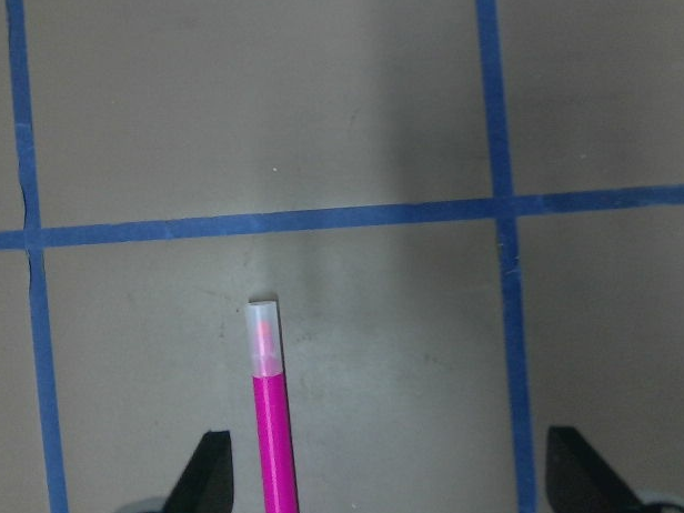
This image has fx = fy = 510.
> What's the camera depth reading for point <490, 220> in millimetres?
about 246mm
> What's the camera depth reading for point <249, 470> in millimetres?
about 262mm
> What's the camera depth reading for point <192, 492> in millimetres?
about 114mm
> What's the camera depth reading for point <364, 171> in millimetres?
about 250mm
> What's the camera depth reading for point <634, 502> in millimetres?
about 110mm
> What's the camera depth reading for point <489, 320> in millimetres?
about 248mm
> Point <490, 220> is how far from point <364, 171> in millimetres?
about 65mm
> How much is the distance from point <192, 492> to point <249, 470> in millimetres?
about 159mm
